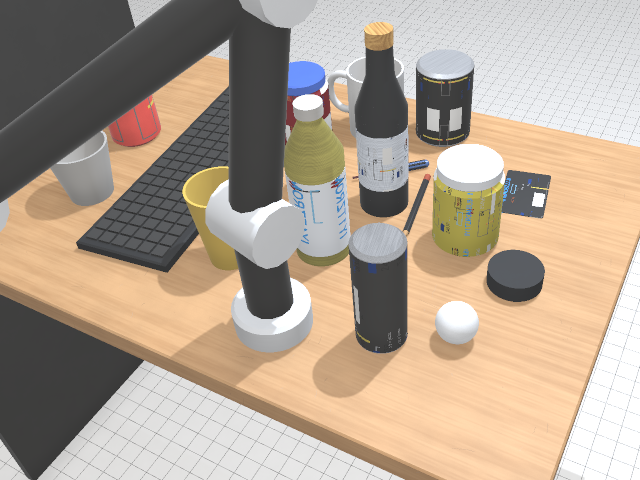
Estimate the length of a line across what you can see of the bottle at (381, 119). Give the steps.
Physical span ~ 5.7 cm
Opposite edges: (355, 119), (407, 119)
Span in the image = 407 - 355 = 52 px
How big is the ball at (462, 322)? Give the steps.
Physical span ~ 4.1 cm
Opposite edges: (435, 322), (478, 322)
Span in the image = 478 - 435 = 43 px
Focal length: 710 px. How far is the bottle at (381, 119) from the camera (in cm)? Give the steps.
Distance from the camera = focal length * physical span / span in the image = 710 * 5.7 / 52 = 77.8 cm
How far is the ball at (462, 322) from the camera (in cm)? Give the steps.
Distance from the camera = focal length * physical span / span in the image = 710 * 4.1 / 43 = 67.7 cm
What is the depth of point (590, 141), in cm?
94.3
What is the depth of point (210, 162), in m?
0.95
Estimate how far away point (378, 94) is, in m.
0.76
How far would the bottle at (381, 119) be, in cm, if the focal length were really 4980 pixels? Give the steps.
Distance from the camera = focal length * physical span / span in the image = 4980 * 5.7 / 52 = 545.9 cm
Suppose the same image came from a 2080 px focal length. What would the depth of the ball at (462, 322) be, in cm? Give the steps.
Distance from the camera = focal length * physical span / span in the image = 2080 * 4.1 / 43 = 198.3 cm
